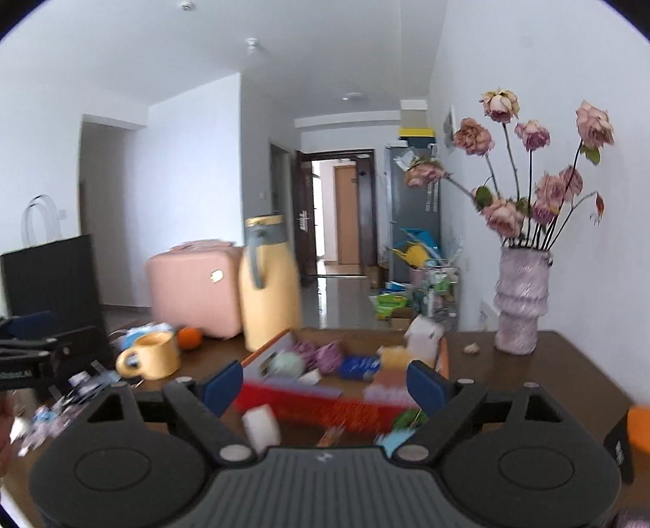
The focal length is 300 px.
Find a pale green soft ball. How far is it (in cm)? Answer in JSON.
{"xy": [289, 364], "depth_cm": 52.9}
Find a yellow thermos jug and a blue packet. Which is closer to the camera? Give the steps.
Yellow thermos jug: at (270, 284), depth ≈ 65.2 cm
Blue packet: at (360, 366), depth ≈ 55.8 cm
Comparison: 55.8 < 65.2
Answer: blue packet
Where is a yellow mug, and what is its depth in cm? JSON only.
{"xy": [157, 355], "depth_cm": 56.1}
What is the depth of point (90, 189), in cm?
322.2
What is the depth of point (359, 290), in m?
4.278
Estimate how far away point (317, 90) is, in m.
3.195
